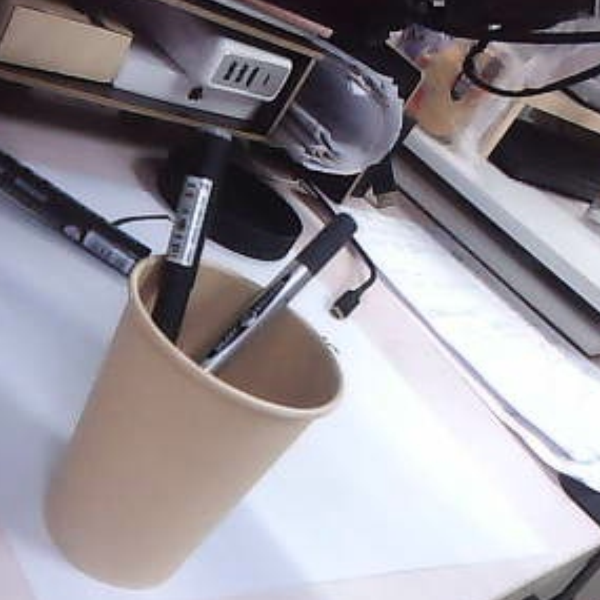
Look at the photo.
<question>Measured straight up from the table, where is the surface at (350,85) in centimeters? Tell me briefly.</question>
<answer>Its height is 9.7cm.</answer>
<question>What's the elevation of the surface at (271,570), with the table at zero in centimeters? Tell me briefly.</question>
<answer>It's 0.0cm up.</answer>
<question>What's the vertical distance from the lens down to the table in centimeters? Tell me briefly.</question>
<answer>It's 22.2cm up.</answer>
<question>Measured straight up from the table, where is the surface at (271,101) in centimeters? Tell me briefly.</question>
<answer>It's 6.0cm up.</answer>
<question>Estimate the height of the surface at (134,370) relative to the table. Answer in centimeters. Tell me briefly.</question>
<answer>It's 7.9cm up.</answer>
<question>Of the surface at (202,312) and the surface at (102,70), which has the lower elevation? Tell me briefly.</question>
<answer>It's the surface at (102,70).</answer>
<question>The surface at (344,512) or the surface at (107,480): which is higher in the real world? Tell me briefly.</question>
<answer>It's the surface at (107,480).</answer>
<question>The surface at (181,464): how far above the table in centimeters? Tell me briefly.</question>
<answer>Its height is 6.1cm.</answer>
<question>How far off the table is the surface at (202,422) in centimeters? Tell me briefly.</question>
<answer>Its height is 7.9cm.</answer>
